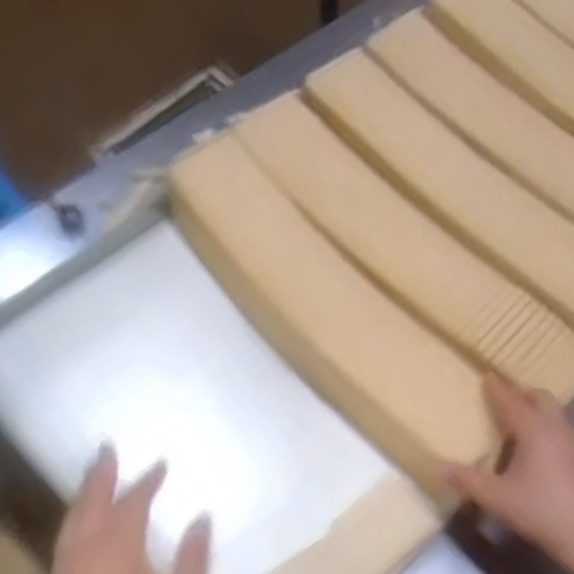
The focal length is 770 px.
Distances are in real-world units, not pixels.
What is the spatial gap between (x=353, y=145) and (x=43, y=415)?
0.36 meters

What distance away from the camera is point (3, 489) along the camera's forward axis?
0.93 metres

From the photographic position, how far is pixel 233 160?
69.6cm

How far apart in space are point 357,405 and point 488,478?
0.12 metres

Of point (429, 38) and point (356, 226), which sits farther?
point (429, 38)

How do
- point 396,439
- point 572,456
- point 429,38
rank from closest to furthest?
point 572,456
point 396,439
point 429,38

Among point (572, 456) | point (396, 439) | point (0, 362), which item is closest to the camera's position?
point (572, 456)

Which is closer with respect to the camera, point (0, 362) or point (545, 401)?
point (545, 401)

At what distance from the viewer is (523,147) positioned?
2.374 ft

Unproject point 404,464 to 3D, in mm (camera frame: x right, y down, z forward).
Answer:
(90, 135, 574)

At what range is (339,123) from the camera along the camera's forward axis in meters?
0.73

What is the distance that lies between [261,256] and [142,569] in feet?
0.98

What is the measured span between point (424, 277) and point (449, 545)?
21.6 centimetres

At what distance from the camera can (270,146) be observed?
0.71 meters

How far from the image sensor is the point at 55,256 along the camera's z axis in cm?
69.2

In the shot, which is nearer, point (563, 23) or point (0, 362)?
point (0, 362)

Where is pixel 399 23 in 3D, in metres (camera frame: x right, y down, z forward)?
(0.115, -0.265, 0.817)

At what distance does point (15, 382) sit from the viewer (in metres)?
0.64

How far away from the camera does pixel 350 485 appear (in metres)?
0.58

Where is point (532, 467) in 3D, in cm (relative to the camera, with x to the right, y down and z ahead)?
(16.7, 12.2, 50.2)

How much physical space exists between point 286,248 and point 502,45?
339mm

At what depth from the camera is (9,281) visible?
2.214ft

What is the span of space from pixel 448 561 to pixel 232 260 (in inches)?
11.55
